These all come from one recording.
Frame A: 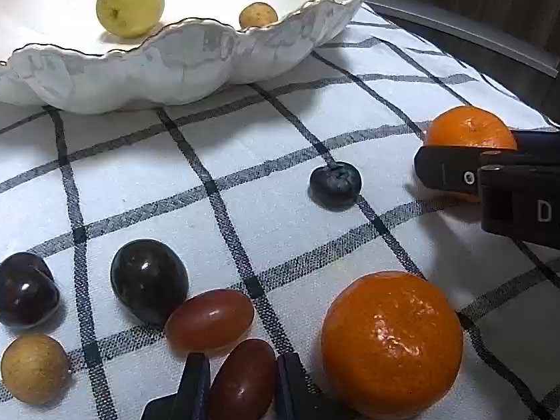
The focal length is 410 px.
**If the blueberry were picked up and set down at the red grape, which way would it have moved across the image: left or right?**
Left.

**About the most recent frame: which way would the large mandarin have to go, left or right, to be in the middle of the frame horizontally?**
Left.

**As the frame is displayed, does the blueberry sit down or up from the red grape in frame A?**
Up.

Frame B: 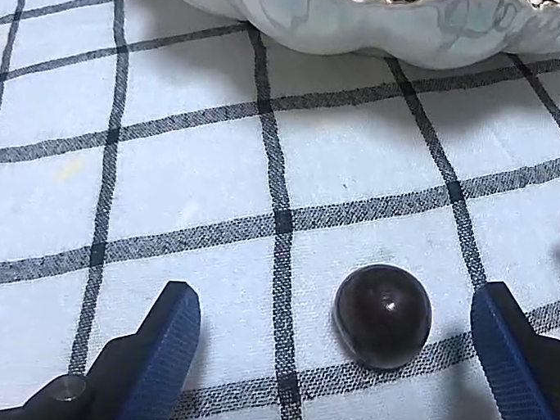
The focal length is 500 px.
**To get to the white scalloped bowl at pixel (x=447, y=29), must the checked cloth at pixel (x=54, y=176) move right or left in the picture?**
Right.

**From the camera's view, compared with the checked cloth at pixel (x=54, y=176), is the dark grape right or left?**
Right.

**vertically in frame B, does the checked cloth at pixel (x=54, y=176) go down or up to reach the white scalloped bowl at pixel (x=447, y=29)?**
Up.

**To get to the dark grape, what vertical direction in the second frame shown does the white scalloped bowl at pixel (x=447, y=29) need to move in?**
Down.

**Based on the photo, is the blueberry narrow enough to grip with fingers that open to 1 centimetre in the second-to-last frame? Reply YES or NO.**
NO.

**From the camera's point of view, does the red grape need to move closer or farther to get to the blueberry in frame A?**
Farther.

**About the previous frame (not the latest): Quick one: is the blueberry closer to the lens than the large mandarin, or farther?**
Farther.

